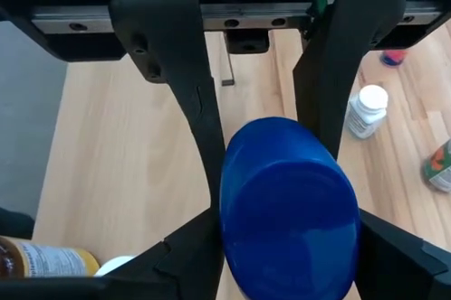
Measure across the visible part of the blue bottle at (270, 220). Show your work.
Real size ≈ 3.8 cm
Edges: (221, 220), (359, 220)
Size in pixels = 359 − 221 = 138 px
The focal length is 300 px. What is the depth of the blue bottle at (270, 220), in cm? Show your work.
Distance from the camera = focal length × real size ÷ size in pixels = 300 × 3.8 ÷ 138 = 8.3 cm
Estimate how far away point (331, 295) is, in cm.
7.9
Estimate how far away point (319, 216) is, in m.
0.079
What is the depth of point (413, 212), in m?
0.424
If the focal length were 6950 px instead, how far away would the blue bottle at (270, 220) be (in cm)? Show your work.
Distance from the camera = focal length × real size ÷ size in pixels = 6950 × 3.8 ÷ 138 = 191.4 cm
